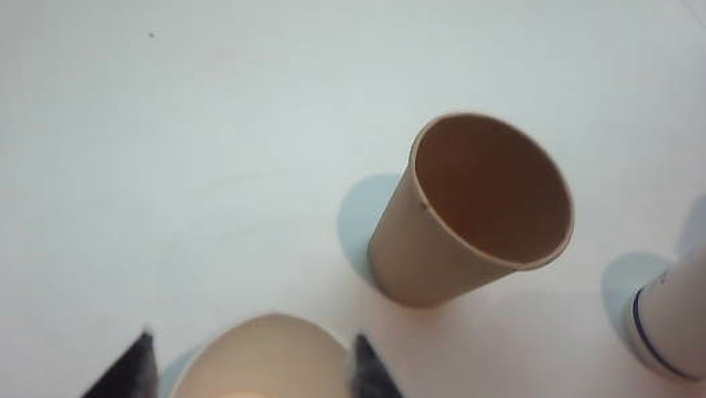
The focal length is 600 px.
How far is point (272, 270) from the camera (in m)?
0.32
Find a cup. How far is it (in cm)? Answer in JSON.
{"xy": [479, 210], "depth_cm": 31.7}
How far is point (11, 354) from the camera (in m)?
0.27
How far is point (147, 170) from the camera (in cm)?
33.1
